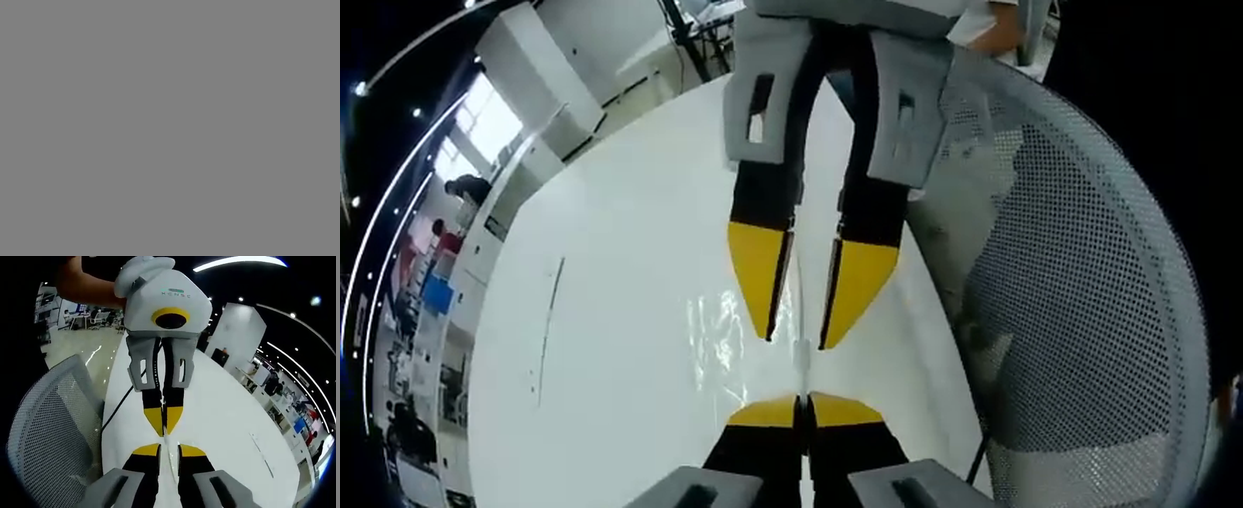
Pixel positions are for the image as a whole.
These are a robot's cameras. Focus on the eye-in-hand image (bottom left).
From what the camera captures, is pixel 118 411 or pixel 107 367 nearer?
pixel 118 411

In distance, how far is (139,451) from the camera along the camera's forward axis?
8.3 centimetres

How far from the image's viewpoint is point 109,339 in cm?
316.7

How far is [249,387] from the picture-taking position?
232.4cm

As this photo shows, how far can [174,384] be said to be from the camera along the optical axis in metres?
0.136

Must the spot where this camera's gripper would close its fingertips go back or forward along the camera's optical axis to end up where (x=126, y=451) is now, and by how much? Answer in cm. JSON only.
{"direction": "forward", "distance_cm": 7.6}

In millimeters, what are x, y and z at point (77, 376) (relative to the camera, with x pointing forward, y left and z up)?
(202, 218, 35)

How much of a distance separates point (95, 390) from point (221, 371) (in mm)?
1180

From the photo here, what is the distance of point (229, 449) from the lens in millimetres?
294

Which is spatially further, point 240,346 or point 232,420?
point 240,346

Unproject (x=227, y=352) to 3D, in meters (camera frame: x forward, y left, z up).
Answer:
(2.310, -1.462, 0.928)

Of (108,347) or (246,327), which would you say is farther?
(108,347)

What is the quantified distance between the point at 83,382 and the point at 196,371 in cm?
69.8

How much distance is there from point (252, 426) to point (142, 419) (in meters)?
0.576

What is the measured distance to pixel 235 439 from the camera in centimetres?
34.3

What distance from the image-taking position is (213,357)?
8.123ft

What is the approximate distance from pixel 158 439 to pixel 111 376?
0.295 m

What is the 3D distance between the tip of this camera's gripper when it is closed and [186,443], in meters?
0.178

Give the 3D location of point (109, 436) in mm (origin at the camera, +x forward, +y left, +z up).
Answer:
(216, 134, -106)

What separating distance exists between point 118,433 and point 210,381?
0.654 metres

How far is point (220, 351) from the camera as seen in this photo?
7.581 ft

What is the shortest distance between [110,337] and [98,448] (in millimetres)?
4299

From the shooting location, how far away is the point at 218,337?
2350 mm

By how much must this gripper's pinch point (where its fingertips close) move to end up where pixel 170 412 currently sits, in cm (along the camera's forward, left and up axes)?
(1.3, 0.9, 2.7)

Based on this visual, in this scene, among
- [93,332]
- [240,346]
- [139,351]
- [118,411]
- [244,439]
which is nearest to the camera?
[139,351]

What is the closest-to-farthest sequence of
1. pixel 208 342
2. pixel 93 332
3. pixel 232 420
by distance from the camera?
pixel 232 420, pixel 208 342, pixel 93 332

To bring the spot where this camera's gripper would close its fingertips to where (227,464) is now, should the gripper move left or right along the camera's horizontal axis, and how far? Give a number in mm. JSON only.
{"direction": "right", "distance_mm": 169}
